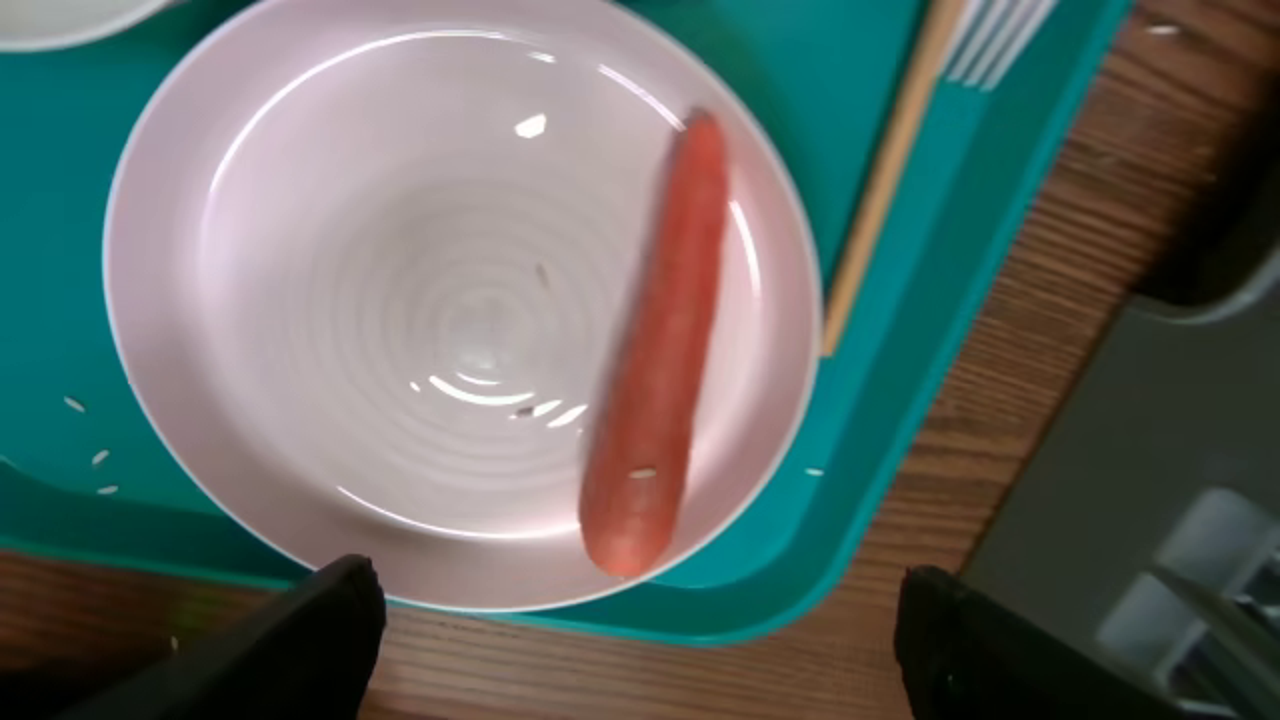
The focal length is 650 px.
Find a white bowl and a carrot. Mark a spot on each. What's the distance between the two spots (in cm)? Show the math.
White bowl: pixel (385, 193), depth ≈ 17.4 cm
Carrot: pixel (637, 459), depth ≈ 19.3 cm
Gap across the image ≈ 10.0 cm
Depth gap = 19.3 - 17.4 = 1.9 cm
Straight-line distance = √(gap across the image² + depth gap²) = √(10.0² + 1.9²) = 10.2 cm
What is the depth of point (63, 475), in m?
0.21
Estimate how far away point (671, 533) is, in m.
0.20
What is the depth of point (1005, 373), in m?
0.21
